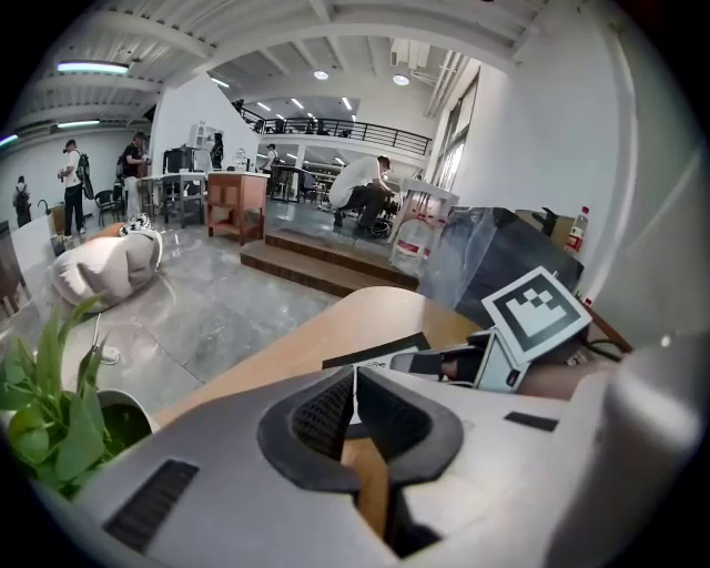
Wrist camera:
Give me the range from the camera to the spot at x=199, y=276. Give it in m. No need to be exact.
~1.02 meters
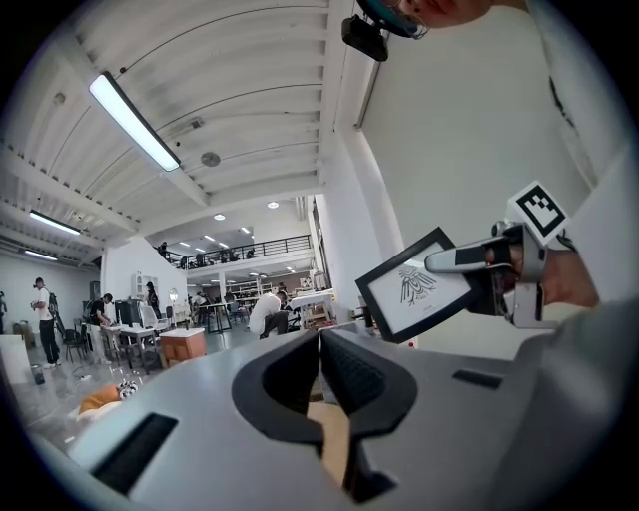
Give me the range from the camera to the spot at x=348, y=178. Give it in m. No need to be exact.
~1.27 meters
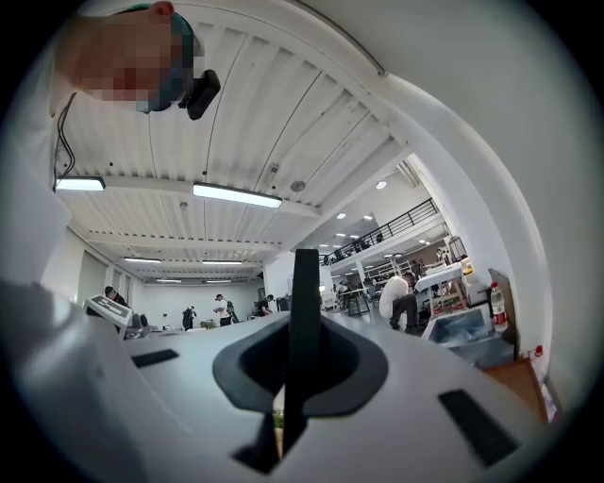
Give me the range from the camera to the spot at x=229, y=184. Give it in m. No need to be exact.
~1.90 meters
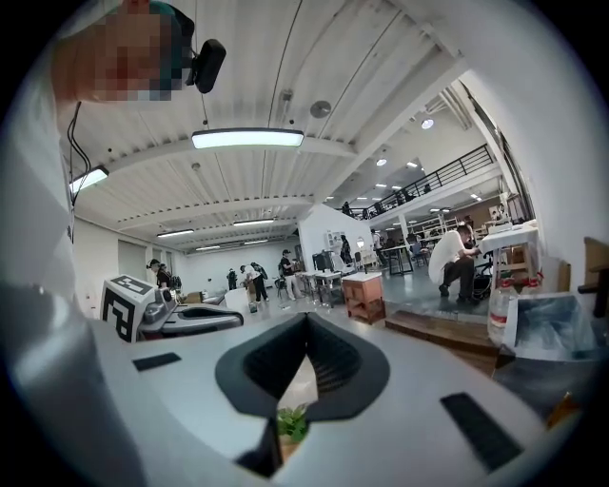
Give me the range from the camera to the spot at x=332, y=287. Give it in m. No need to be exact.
~3.30 meters
